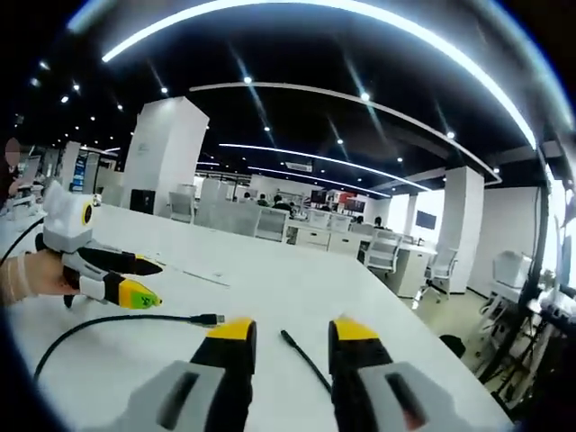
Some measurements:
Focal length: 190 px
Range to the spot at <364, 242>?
8.0 feet
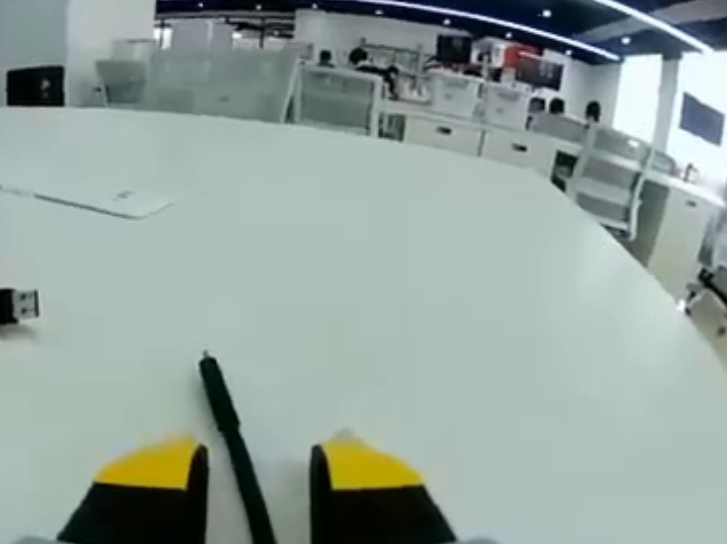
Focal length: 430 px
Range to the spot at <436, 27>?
16.5 feet
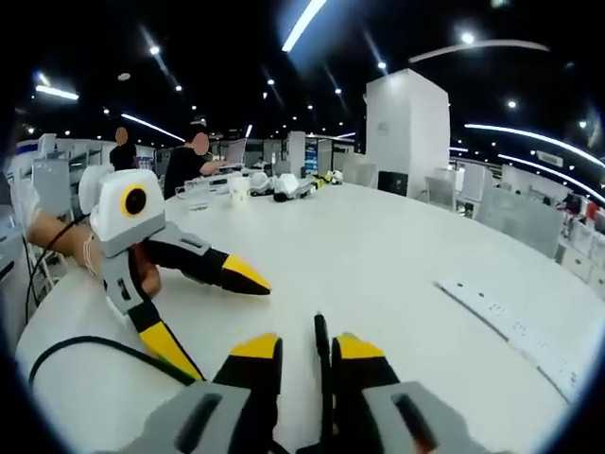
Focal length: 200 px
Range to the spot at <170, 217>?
1.5 feet
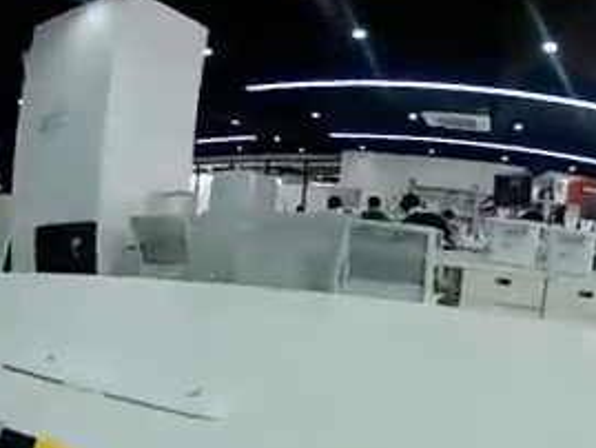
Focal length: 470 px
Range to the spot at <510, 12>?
11.1 feet
